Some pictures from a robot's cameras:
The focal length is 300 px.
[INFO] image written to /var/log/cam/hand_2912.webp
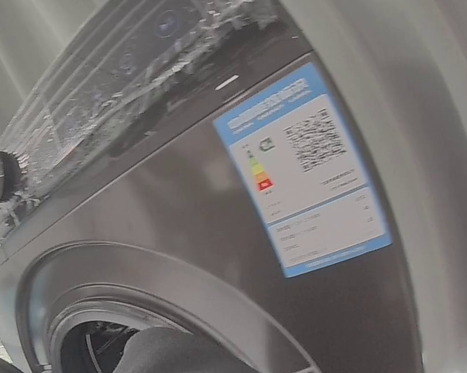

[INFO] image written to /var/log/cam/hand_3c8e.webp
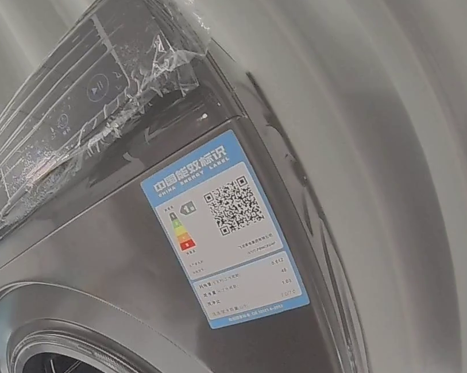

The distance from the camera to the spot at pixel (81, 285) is 21.2cm.
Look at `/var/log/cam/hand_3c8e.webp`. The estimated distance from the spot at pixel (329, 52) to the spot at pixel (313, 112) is 12.2cm.
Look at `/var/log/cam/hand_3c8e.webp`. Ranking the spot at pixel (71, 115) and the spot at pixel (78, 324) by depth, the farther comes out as the spot at pixel (78, 324).
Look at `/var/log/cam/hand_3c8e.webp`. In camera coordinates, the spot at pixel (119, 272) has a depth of 20.0cm.
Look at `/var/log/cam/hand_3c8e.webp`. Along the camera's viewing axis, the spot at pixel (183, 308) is 19.2cm out.
